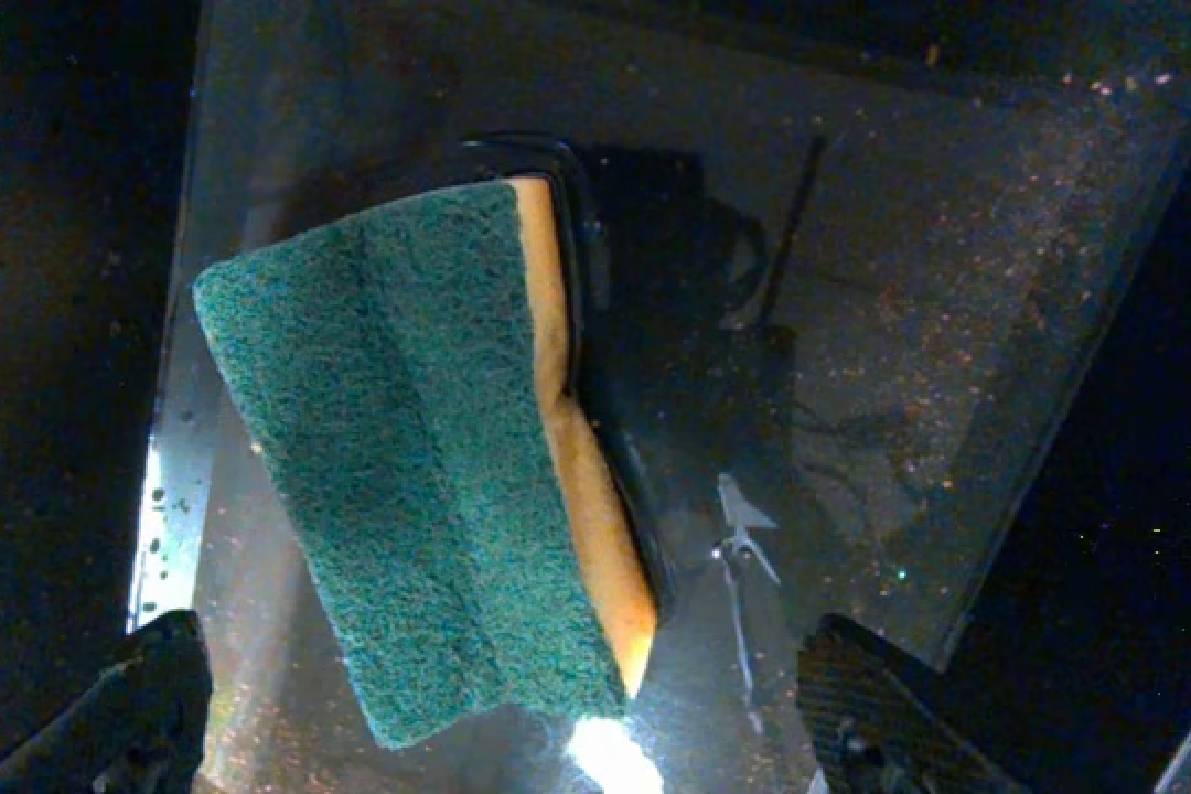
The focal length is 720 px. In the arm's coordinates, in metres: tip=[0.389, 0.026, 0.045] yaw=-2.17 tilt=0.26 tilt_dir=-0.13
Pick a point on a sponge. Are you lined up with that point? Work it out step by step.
Sponge: at (422, 466)
Where the gripper would land: (513, 584)
Offset right in the picture ≈ -0.014 m
Offset up in the picture ≈ 0.019 m
Picture right, in the arm's axes = (cos(yaw), sin(yaw)) = (cos(-2.17), sin(-2.17)) = (-0.564, -0.826)
Picture up, in the arm's axes = (-sin(yaw), cos(yaw)) = (0.826, -0.564)
Move = offset right * picture right + offset up * picture up = -0.014 * (-0.564, -0.826) + 0.019 * (0.826, -0.564) = (0.024, 0.001) m
Goal = tip + move = (0.389, 0.026) + (0.024, 0.001) = (0.413, 0.027) m
Distance to move = sqrt(0.024^2 + 0.001^2) = 0.024 m
Lined up (within 0.02 m)? 0.024 >= 0.02, so no
